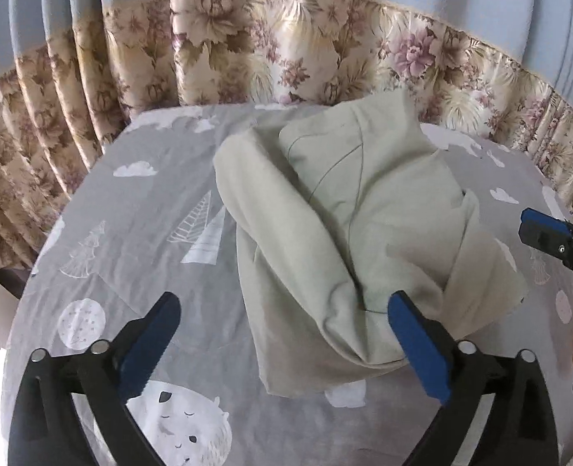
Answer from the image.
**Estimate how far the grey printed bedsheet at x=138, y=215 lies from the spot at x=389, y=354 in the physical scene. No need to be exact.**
28cm

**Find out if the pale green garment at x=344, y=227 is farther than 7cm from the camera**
yes

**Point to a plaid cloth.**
no plaid cloth in this image

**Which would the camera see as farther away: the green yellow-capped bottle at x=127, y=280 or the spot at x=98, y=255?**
not found

